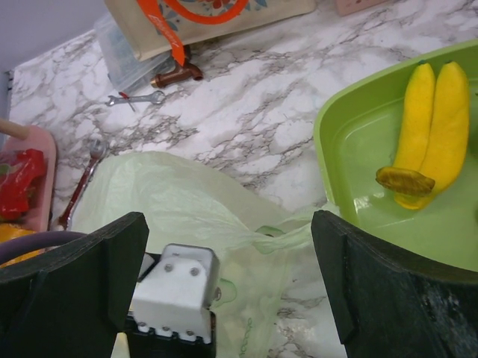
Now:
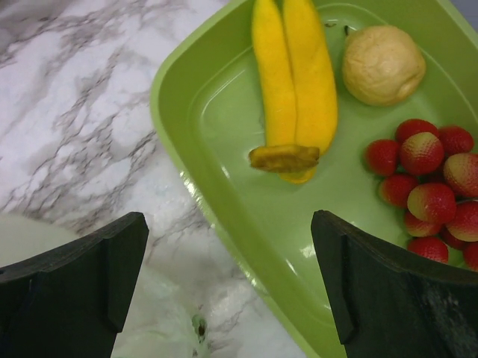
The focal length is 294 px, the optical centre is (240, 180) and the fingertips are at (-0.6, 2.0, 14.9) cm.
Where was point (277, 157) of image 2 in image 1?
[399, 176]
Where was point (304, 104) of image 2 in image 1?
[433, 151]
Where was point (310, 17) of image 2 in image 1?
[459, 86]
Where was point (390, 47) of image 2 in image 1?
out of view
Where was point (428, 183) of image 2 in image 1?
out of view
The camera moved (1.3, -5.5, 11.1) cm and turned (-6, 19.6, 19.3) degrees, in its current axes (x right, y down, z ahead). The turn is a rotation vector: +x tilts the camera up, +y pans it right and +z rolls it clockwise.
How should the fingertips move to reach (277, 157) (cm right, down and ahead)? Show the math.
Match in image 1: (399, 176)
Lens distortion: small
Without the rotation = (399, 176) rotated by (6, -19.6, -19.3) degrees = (275, 116)
Shift in y = 116 - 157 = -41 px
Pixels from centre = 116 - 180 = -64 px
Depth = (focal length * move down - pixels from centre * move ahead) / shift = (294 * (-5.5) - (-64) * 11.1) / (-41) = (-1617 - (-710.4)) / (-41) = -906.6 / (-41) = 22.1 cm
Right of the camera = (x - centre x) * depth / focal length = (277 - 240) * 22.1 / 294 = 2.8 cm
Down from the camera = (y - centre y) * depth / focal length = (157 - 180) * 22.1 / 294 = -1.7 cm
From the fingertips = (right, down, depth) - fingertips = (2.8, -1.7, 22.1) - (-0.6, 2.0, 14.9) = (3.4, -3.7, 7.2) cm
Is that point where the fingertips would close? no
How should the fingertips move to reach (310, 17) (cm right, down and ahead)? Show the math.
Match in image 1: (459, 86)
Lens distortion: small, but the parallax is too slight for a reliable depth
Depth: about 25.6 cm
Right of the camera: about 6.1 cm
Down from the camera: about -14.4 cm
From the fingertips = (right, down, depth) - fingertips = (6.1, -14.4, 25.6) - (-0.6, 2.0, 14.9) = (6.7, -16.4, 10.7) cm
Is that point where the fingertips would close? no
